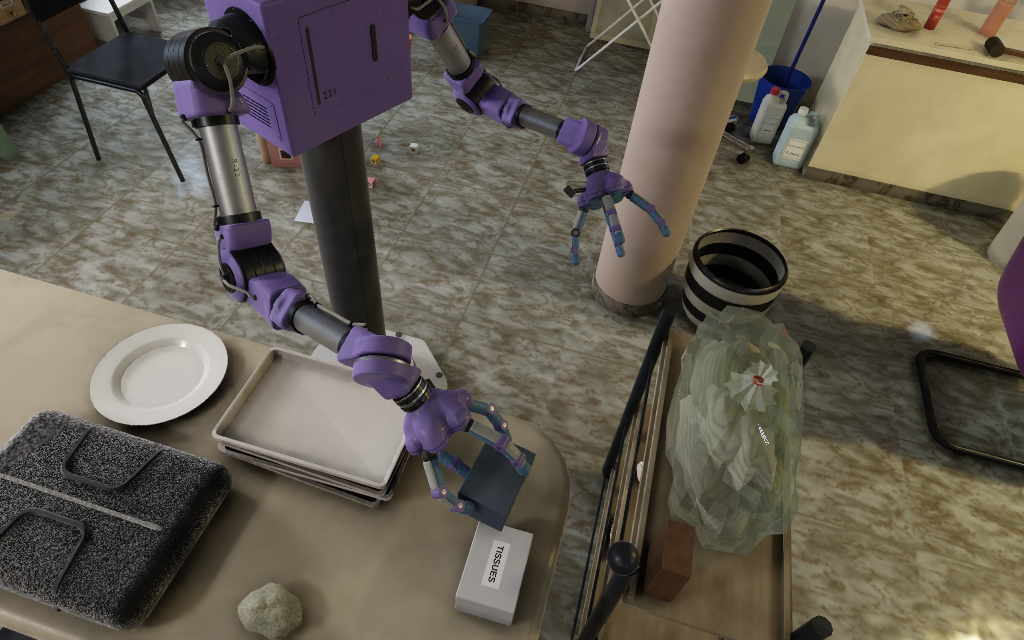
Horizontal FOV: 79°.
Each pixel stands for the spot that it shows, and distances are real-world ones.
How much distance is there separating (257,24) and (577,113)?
2.74 metres

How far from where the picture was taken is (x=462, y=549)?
3.775ft

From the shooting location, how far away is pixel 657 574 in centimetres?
103.7

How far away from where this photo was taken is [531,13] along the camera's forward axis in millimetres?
4443

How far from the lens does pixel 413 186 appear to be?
303.6 centimetres

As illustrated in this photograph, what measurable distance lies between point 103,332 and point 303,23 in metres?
0.84

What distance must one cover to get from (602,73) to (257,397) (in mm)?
3374

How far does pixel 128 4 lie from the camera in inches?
140.09

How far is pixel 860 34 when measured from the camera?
2.99 meters

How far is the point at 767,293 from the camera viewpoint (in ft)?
7.37

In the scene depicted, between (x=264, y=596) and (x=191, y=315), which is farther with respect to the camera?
(x=191, y=315)

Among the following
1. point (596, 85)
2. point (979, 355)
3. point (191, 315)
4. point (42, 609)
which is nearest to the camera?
point (42, 609)

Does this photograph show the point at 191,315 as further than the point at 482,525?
Yes

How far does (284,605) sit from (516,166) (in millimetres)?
2554

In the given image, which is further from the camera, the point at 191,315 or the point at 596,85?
the point at 596,85

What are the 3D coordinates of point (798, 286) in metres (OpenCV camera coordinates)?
(1.272, -0.149, 2.770)

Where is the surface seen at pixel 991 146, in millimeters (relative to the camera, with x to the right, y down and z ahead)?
(2285, -827, 2974)

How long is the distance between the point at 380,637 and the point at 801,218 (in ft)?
9.31

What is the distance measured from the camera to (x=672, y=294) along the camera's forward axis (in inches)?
105.36

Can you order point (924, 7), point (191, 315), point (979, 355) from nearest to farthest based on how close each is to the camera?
point (191, 315), point (979, 355), point (924, 7)

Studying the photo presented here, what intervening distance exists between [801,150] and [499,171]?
5.244 ft

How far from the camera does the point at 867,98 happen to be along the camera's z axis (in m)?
2.98

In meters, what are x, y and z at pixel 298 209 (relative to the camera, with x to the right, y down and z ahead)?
(-0.978, -0.506, 2.859)
